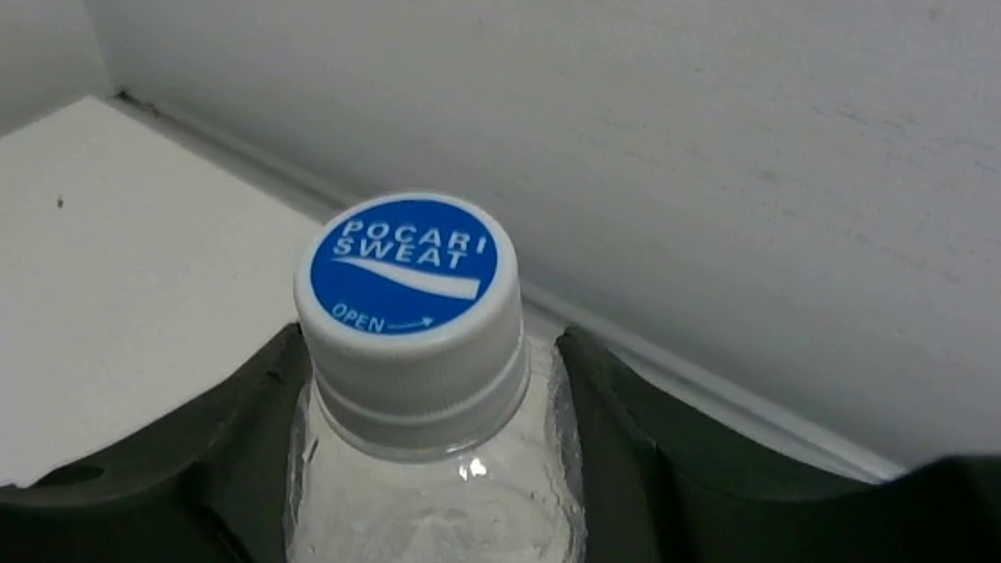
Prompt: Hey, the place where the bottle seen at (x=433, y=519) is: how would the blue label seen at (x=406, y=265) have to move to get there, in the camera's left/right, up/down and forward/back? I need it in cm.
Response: 0.4 centimeters right, 4.2 centimeters down and 1.1 centimeters forward.

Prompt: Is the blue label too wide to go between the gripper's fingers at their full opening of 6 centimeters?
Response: No.

